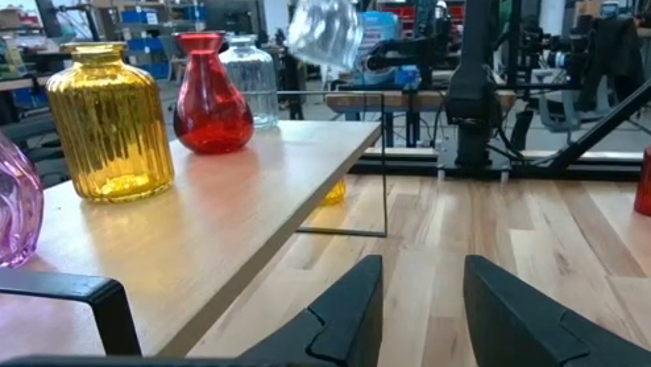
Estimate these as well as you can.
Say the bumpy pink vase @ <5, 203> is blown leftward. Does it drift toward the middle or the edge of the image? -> The edge
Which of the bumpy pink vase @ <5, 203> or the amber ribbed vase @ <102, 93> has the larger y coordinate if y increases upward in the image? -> The amber ribbed vase
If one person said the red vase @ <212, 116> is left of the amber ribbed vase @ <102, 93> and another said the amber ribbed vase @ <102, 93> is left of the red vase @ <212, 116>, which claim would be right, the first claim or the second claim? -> The second claim
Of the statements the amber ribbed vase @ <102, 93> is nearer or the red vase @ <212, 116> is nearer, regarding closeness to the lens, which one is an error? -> The red vase is nearer
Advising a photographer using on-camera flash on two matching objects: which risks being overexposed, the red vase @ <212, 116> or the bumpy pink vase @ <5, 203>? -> The bumpy pink vase
